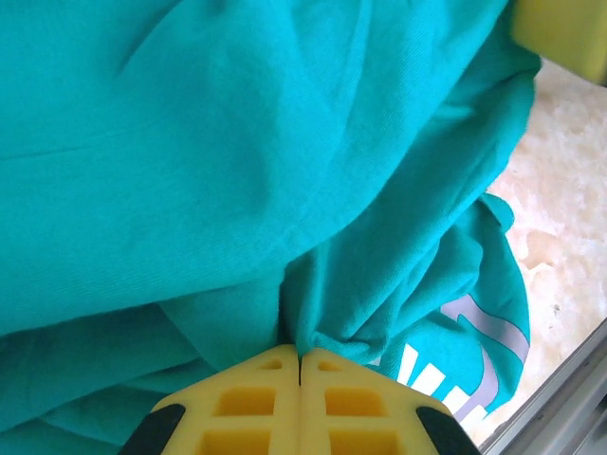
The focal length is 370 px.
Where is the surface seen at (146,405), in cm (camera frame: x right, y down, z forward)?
(-4.2, 4.8, 10.2)

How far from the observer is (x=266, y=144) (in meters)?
0.07

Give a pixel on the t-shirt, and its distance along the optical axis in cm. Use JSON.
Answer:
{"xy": [237, 142], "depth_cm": 7.5}

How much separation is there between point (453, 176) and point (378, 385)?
5.9cm

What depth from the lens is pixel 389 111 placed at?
79mm

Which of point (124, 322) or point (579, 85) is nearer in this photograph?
point (124, 322)

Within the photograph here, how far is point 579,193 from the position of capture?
0.962 feet

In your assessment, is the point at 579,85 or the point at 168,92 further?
the point at 579,85

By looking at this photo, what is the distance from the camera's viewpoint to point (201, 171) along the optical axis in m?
0.07

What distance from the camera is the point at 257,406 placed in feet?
0.24

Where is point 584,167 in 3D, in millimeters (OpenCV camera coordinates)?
(237, -52, 303)

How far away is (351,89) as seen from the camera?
3.06 inches

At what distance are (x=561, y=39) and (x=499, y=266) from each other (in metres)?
0.12

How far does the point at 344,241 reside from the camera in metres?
0.10

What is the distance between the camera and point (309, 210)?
7.7 cm

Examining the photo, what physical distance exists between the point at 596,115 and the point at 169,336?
39.9 cm

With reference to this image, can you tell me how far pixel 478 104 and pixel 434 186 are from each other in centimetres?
3.0
